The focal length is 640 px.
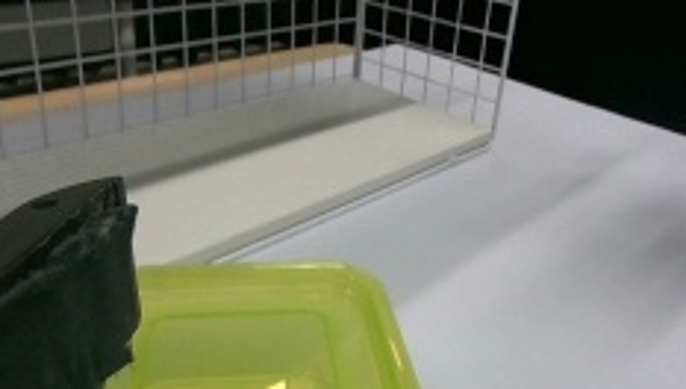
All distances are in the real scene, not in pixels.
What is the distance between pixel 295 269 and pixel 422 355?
0.229ft

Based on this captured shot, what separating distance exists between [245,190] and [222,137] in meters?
0.081

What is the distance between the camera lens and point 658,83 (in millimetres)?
703

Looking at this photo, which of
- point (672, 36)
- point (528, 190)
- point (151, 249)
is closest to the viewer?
point (151, 249)

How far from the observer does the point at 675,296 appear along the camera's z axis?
13.60 inches

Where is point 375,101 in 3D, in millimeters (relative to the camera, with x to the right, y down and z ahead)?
(29, -80, 549)

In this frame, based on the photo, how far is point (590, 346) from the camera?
0.304 meters

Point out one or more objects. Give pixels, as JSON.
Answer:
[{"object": "rack", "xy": [148, 51]}]

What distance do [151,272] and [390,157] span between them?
20.8 centimetres

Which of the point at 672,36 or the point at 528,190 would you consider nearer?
the point at 528,190

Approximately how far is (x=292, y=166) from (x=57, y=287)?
352 millimetres

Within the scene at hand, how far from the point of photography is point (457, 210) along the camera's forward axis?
41.6cm

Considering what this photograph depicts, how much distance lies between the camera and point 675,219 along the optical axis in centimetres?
42.6

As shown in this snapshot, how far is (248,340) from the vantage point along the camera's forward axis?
283 mm

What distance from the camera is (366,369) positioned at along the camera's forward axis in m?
0.265

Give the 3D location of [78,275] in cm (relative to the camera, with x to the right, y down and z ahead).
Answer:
(-3.1, 1.0, 7.8)

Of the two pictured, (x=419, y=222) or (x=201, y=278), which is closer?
(x=201, y=278)

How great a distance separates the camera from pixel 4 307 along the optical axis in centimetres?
6.4
